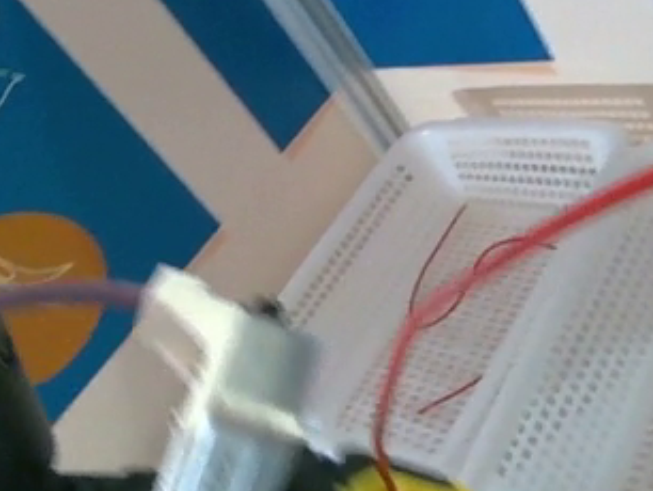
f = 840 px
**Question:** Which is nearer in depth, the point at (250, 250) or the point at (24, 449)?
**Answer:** The point at (24, 449).

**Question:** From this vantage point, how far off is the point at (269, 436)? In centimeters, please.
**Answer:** Approximately 21.5 centimeters.

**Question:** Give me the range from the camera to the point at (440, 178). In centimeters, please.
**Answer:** Approximately 87.7 centimeters.

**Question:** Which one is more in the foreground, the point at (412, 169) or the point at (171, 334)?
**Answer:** The point at (171, 334).

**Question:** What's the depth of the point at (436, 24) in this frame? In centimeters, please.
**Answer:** Approximately 82.8 centimeters.

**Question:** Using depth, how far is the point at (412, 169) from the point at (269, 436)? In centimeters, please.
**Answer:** Approximately 67.7 centimeters.

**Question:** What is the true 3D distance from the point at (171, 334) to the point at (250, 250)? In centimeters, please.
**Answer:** Approximately 68.6 centimeters.

